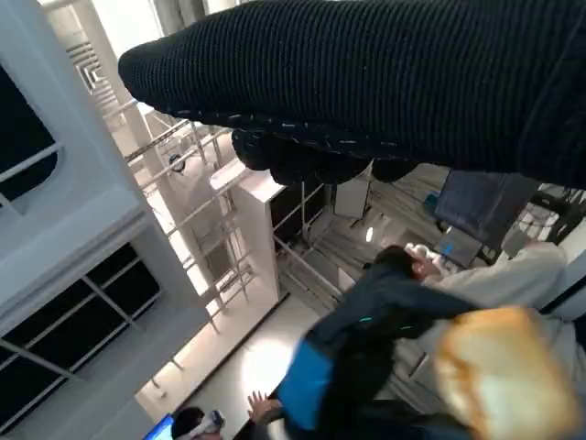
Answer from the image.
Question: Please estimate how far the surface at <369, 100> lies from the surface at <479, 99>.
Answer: Straight line: 18 millimetres.

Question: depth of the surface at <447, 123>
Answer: Looks like 62 millimetres.

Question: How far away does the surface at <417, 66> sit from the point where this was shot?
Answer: I'd say 60 millimetres.

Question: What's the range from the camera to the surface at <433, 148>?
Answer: Roughly 65 millimetres.

